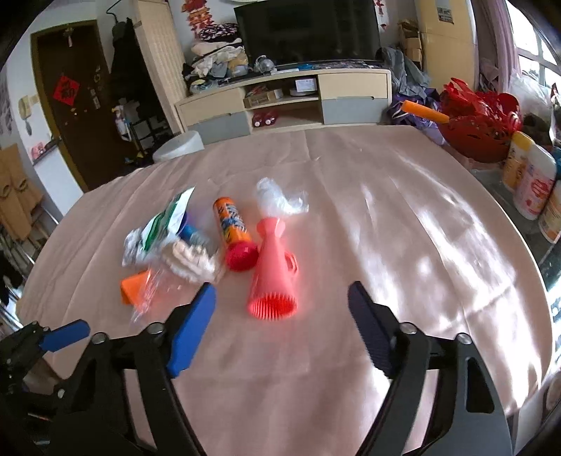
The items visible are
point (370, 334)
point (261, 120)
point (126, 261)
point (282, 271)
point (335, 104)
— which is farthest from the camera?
point (261, 120)

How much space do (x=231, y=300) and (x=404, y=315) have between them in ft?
0.464

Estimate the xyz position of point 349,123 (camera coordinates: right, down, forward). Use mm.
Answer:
(459, -705, 1252)

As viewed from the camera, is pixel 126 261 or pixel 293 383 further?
pixel 126 261

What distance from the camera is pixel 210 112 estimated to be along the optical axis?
1264 mm

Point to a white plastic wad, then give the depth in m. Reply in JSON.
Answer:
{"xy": [277, 198], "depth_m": 0.218}

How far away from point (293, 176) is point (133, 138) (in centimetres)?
217.2

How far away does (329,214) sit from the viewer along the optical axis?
0.743ft

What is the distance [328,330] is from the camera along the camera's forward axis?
14.2 cm

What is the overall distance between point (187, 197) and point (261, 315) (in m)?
0.181

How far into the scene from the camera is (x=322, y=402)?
10.5cm

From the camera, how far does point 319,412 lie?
10.0 cm

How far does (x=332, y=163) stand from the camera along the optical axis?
0.986ft

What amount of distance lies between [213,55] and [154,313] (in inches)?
67.92

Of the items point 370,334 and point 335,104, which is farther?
point 335,104

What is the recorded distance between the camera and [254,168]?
334mm

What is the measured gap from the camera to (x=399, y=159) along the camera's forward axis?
0.280 meters

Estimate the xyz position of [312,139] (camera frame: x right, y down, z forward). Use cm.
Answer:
(6.2, -17.0, 37.6)
